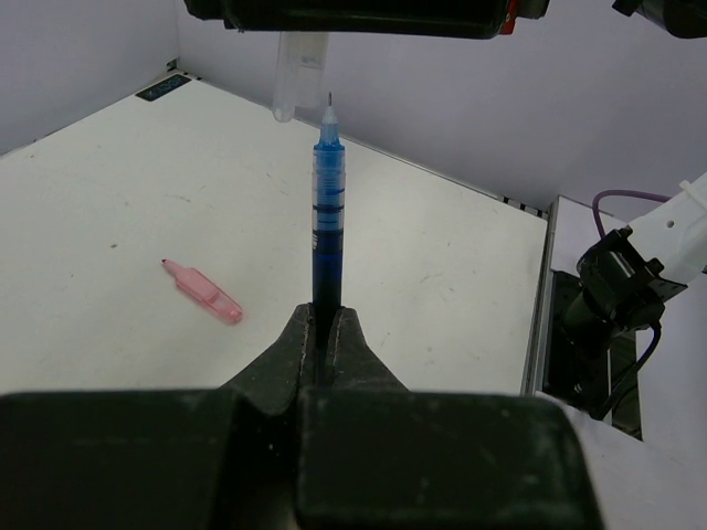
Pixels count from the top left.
In camera coordinates, the spot at (x=642, y=294) has a depth of 0.418 m.
From the camera's viewpoint, the farther of the spot at (x=450, y=325) and the spot at (x=56, y=86) is the spot at (x=56, y=86).
Weighing the spot at (x=473, y=104) against the spot at (x=661, y=480) for camera distance, the nearer is the spot at (x=661, y=480).
The spot at (x=473, y=104) lies at a distance from the spot at (x=642, y=294) of about 0.399 m.
